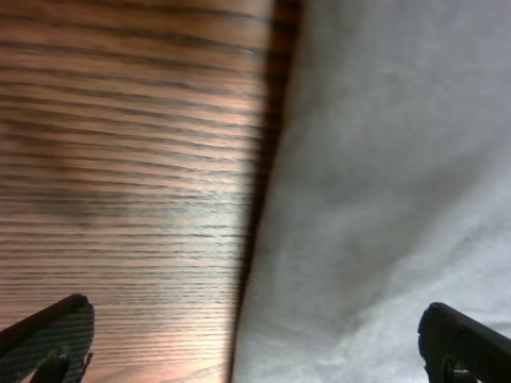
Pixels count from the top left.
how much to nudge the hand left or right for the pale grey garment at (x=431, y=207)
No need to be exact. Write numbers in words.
Six centimetres to the right
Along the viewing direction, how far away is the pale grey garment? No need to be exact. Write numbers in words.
Thirteen centimetres
